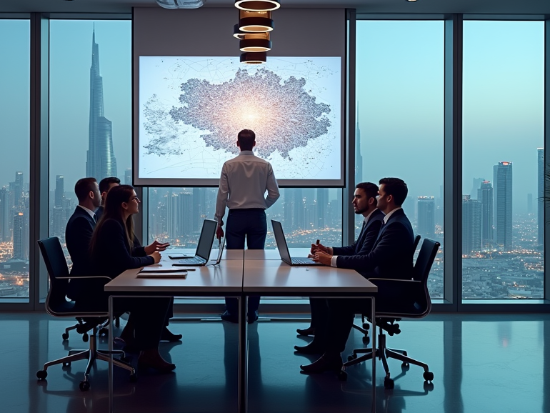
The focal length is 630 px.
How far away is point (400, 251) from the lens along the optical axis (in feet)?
15.4

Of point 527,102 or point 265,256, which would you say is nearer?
point 265,256

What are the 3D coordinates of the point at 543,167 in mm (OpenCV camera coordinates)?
(3325, -486, 8019)

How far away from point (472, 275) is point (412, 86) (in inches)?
97.2

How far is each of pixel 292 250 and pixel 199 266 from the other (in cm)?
135

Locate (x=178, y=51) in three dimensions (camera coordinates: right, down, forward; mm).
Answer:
(-1152, -1863, 7504)

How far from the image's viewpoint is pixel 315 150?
760cm

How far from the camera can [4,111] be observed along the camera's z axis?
25.2 feet

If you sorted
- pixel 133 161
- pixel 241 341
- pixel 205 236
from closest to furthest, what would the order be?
pixel 241 341
pixel 205 236
pixel 133 161

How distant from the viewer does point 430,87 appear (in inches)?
316

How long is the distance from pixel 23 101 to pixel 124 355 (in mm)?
3998

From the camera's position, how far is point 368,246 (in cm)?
506

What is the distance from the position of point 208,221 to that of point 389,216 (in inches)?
55.5

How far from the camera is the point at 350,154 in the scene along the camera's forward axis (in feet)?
25.5

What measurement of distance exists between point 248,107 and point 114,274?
350cm

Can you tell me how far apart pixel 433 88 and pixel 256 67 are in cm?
226

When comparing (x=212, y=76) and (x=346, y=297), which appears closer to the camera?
(x=346, y=297)

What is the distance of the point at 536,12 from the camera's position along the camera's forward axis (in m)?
7.64

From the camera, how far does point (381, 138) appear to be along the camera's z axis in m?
7.97

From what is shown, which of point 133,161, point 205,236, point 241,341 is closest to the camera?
point 241,341

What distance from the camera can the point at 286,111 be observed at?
763cm

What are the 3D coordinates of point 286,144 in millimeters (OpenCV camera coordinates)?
(131, -744, 7608)

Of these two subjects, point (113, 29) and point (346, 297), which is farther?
point (113, 29)
